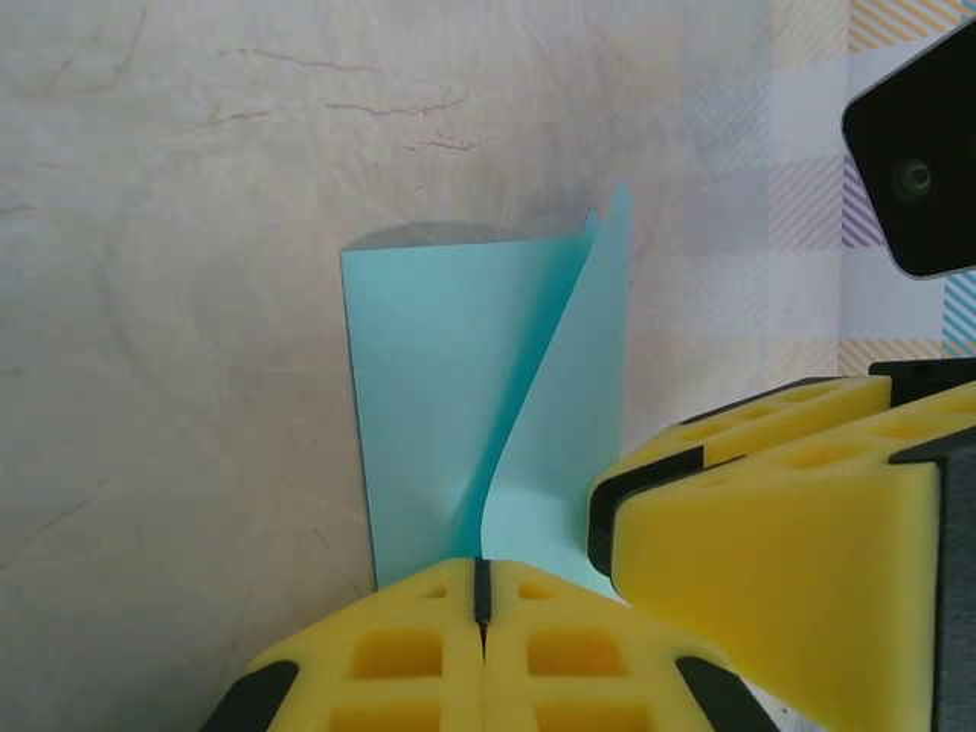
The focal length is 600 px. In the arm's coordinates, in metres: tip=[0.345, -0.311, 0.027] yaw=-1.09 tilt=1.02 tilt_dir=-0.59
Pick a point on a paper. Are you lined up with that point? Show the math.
Paper: pixel (485, 346)
Going straight down, the gripper lands at: (484, 594)
Offset right in the picture ≈ 0.009 m
Offset up in the picture ≈ 0.038 m
Picture right, in the arm's axes = (cos(yaw), sin(yaw)) = (cos(-1.09), sin(-1.09)) = (0.462, -0.887)
Picture up, in the arm's axes = (-sin(yaw), cos(yaw)) = (0.887, 0.462)
Move = offset right · picture right + offset up · picture up = 0.009 · (0.462, -0.887) + 0.038 · (0.887, 0.462) = (0.038, 0.010) m
New position = tip + move = (0.345, -0.311) + (0.038, 0.010) = (0.383, -0.301) m
Length of the move = √(0.038² + 0.010²) = 0.039 m
Lined up (within 0.02 m)? 0.039 ≥ 0.02, so no
